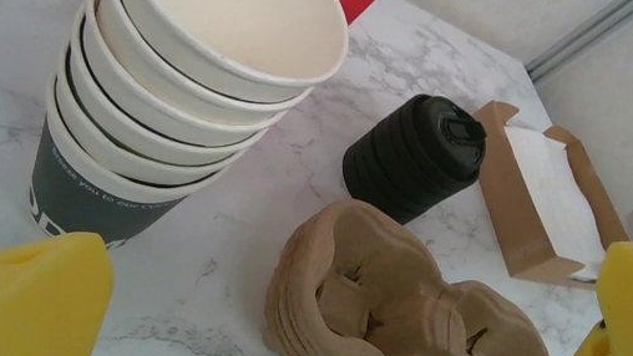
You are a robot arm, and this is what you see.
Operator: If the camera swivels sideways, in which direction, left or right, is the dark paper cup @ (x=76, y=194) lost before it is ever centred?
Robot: Right
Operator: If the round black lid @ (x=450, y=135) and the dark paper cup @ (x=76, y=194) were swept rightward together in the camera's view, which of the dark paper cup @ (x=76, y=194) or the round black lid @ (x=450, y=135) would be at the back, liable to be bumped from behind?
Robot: The dark paper cup
